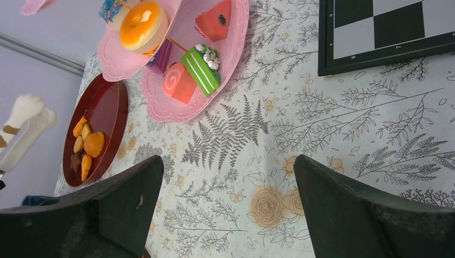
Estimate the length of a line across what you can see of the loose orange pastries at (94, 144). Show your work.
Real size ≈ 6.1 cm
Edges: (94, 132), (94, 157)
Apparent size = 157 - 132 = 25 px
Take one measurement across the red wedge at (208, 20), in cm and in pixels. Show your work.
Real size ≈ 5.5 cm
Edges: (195, 20), (229, 20)
Apparent size = 229 - 195 = 34 px
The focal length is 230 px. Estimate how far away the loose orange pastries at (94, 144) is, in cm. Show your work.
Depth = focal length * real size / apparent size = 230 * 6.1 / 25 = 56.1 cm
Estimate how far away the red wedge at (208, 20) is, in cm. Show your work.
Depth = focal length * real size / apparent size = 230 * 5.5 / 34 = 37.2 cm
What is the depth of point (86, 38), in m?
0.706
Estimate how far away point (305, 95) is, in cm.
26.4
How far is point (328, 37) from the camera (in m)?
0.242
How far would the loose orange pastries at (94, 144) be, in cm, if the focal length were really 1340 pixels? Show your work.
Depth = focal length * real size / apparent size = 1340 * 6.1 / 25 = 327.0 cm
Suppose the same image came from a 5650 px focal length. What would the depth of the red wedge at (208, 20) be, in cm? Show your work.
Depth = focal length * real size / apparent size = 5650 * 5.5 / 34 = 914.0 cm
